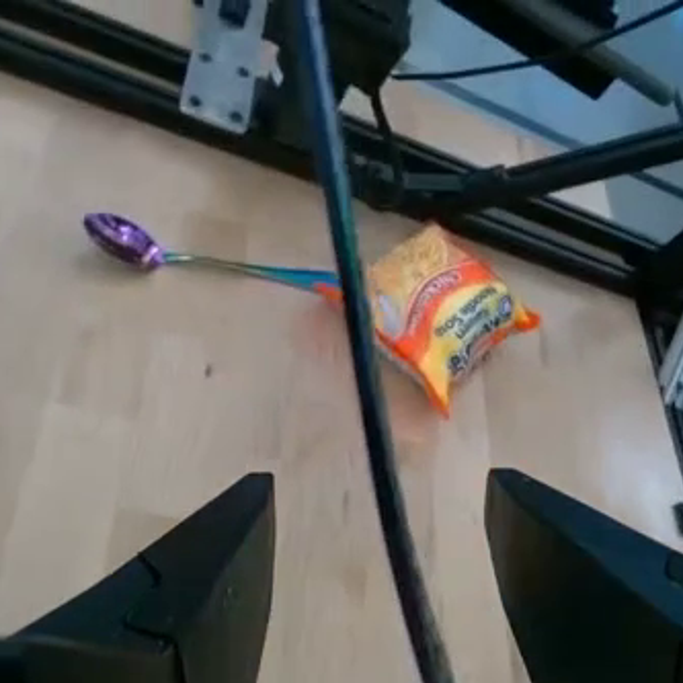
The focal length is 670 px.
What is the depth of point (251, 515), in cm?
8.6
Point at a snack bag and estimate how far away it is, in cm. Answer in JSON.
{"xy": [448, 310], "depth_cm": 44.9}
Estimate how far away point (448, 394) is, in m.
0.433
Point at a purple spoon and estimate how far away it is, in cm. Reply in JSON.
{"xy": [119, 236], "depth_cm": 39.3}
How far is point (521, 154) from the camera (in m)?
0.648
